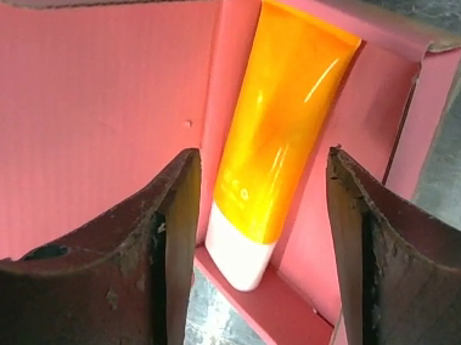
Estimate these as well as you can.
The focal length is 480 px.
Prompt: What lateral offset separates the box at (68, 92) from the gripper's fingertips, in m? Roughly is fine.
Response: left by 0.06

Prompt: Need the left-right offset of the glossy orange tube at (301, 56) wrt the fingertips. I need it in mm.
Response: right by 12

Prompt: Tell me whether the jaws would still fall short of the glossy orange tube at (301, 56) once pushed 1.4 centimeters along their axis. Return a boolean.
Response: True

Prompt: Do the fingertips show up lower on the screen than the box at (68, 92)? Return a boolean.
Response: True

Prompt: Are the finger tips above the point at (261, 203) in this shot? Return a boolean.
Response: True

